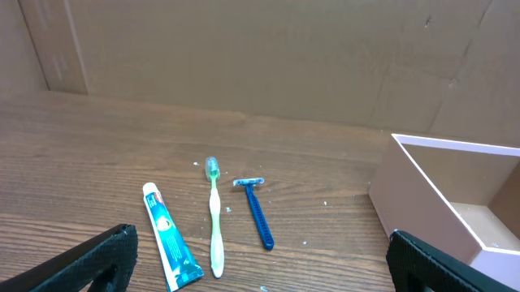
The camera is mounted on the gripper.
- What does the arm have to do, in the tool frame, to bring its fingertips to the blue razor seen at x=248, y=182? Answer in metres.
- 0.017 metres to the left, 0.137 metres down and 0.241 metres forward
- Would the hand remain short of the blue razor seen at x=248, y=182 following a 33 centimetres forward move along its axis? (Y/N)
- N
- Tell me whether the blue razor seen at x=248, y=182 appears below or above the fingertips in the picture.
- above
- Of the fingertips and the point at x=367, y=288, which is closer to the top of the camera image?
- the fingertips
